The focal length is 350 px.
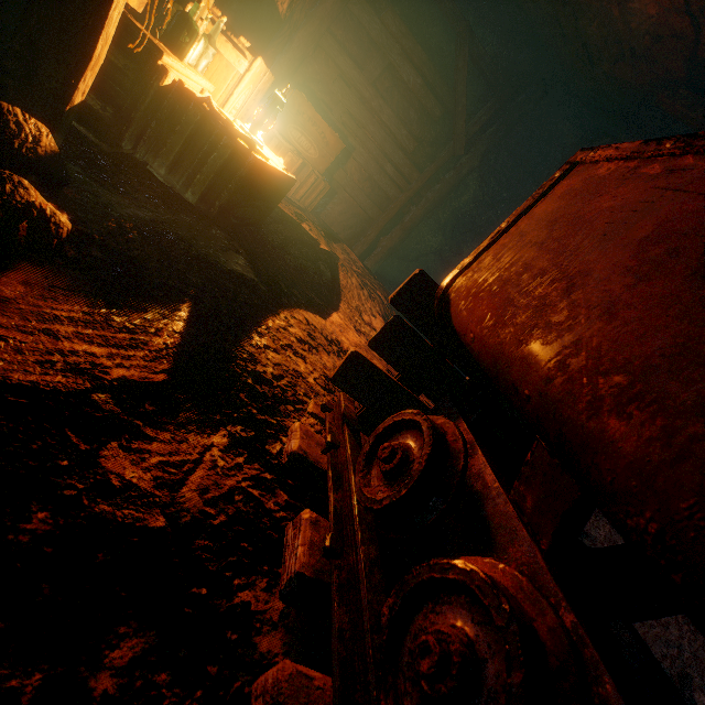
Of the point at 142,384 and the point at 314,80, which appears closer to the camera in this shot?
the point at 142,384

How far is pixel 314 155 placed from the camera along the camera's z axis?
5.77 m

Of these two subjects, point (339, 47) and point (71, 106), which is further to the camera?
point (339, 47)

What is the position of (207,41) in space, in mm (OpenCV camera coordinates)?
(-1026, -2204, 2496)

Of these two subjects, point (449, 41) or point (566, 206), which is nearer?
point (566, 206)

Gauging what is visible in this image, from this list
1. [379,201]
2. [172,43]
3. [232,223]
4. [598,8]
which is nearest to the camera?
[172,43]

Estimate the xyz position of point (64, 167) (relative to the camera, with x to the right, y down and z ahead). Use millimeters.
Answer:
(-1187, -760, 1452)

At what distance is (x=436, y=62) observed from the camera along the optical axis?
669 centimetres

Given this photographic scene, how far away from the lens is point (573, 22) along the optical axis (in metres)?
4.84

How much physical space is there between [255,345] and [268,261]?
5.96 feet

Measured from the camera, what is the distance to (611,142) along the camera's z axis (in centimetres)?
604

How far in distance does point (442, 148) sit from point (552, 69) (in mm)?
2079

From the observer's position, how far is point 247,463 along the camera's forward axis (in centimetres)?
120

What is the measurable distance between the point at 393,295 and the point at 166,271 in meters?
0.99

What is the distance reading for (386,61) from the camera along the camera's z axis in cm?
621

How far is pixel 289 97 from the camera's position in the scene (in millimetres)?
5277

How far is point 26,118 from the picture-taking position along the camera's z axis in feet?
4.39

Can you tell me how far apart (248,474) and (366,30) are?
7583 millimetres

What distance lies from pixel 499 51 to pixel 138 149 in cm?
688

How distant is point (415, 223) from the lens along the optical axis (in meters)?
7.22

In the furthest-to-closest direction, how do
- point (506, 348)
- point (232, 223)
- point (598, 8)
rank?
point (598, 8)
point (232, 223)
point (506, 348)

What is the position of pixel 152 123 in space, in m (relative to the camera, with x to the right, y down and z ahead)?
(-1.33, -1.52, 2.34)

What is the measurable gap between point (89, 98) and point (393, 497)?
266 cm
